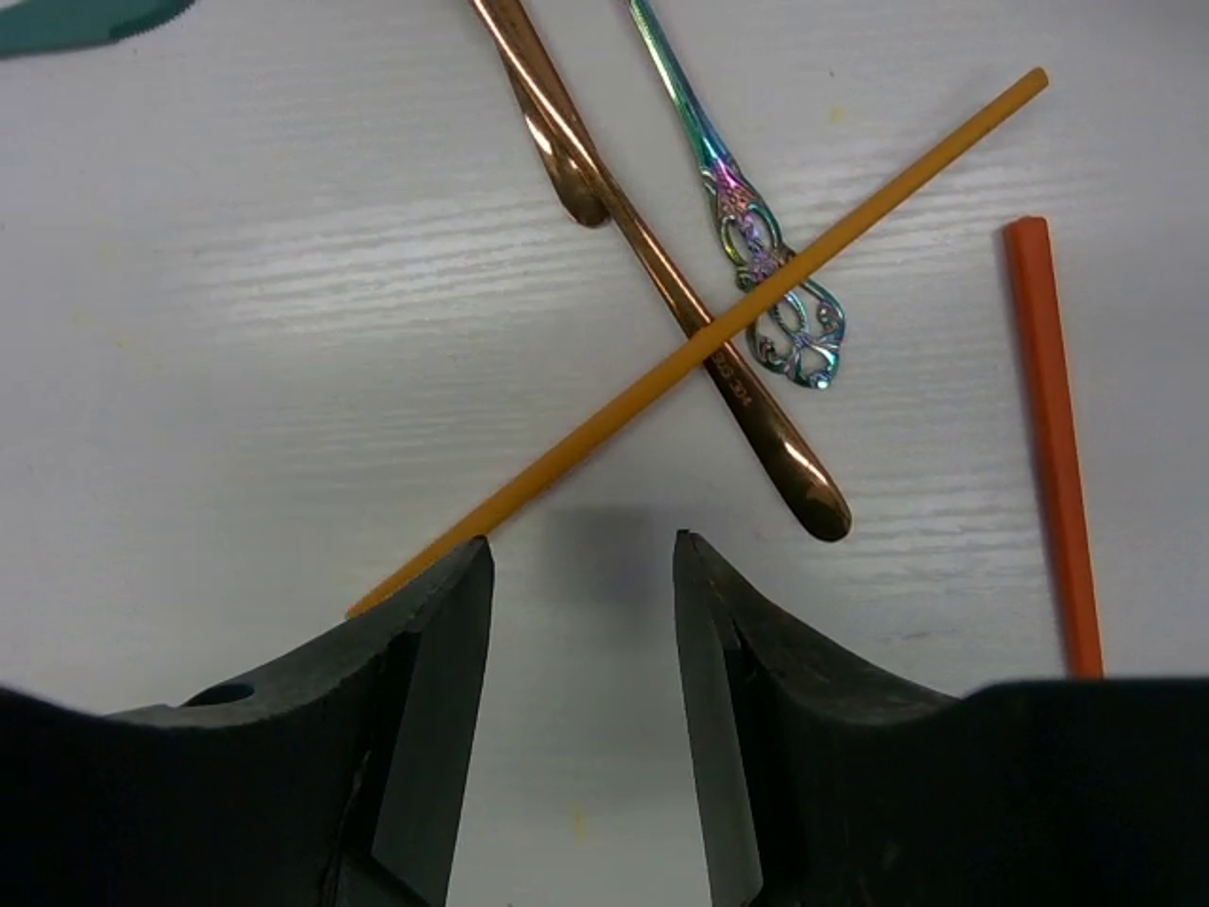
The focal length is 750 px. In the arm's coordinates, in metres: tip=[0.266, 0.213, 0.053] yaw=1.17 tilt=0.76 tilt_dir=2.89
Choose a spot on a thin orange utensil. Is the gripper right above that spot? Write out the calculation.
Thin orange utensil: pixel (1026, 237)
Spot straight below the gripper: (601, 527)
Error right in the image ≈ 0.089 m
Error up in the image ≈ 0.063 m
Image right, in the arm's axes = (cos(yaw), sin(yaw)) = (cos(1.17), sin(1.17)) = (0.390, 0.921)
Image up, in the arm's axes = (-sin(yaw), cos(yaw)) = (-0.921, 0.390)
Move = error right × image right + error up × image up = 0.089 × (0.390, 0.921) + 0.063 × (-0.921, 0.390) = (-0.023, 0.107) m
Target = tip + move = (0.266, 0.213) + (-0.023, 0.107) = (0.243, 0.320) m
Length of the move = √((-0.023)² + 0.107²) = 0.109 m
Lined up (within 0.02 m)? 0.109 ≥ 0.02, so no
